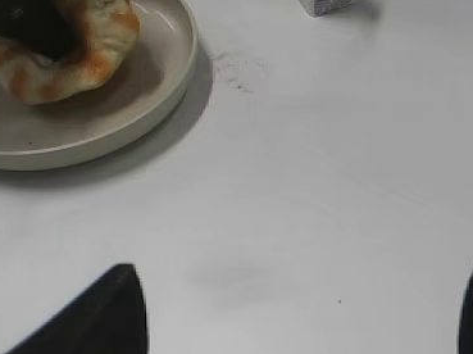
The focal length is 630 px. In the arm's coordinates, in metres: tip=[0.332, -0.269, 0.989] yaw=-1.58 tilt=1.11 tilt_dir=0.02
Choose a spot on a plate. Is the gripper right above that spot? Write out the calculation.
Plate: at (150, 89)
Going straight down, the gripper lands: below the picture
Gap right in the picture ≈ -0.118 m
Gap up in the picture ≈ 0.284 m
Picture right, in the arm's axes = (cos(yaw), sin(yaw)) = (cos(-1.58), sin(-1.58)) = (-0.009, -1.000)
Picture up, in the arm's axes = (-sin(yaw), cos(yaw)) = (1.000, -0.009)
Move = gap right · picture right + gap up · picture up = -0.118 · (-0.009, -1.000) + 0.284 · (1.000, -0.009) = (0.285, 0.115) m
Target = tip + move = (0.332, -0.269) + (0.285, 0.115) = (0.617, -0.154) m
Length of the move = √(0.285² + 0.115²) = 0.307 m
Lined up (within 0.02 m)? 0.307 ≥ 0.02, so no
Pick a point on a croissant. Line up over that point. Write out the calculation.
Croissant: at (94, 39)
Going straight down, the gripper lands: below the picture
Gap right in the picture ≈ -0.149 m
Gap up in the picture ≈ 0.296 m
Picture right, in the arm's axes = (cos(yaw), sin(yaw)) = (cos(-1.58), sin(-1.58)) = (-0.009, -1.000)
Picture up, in the arm's axes = (-sin(yaw), cos(yaw)) = (1.000, -0.009)
Move = gap right · picture right + gap up · picture up = -0.149 · (-0.009, -1.000) + 0.296 · (1.000, -0.009) = (0.297, 0.146) m
Target = tip + move = (0.332, -0.269) + (0.297, 0.146) = (0.629, -0.123) m
Length of the move = √(0.297² + 0.146²) = 0.331 m
Lined up to begin with (within 0.02 m)? 0.331 ≥ 0.02, so no
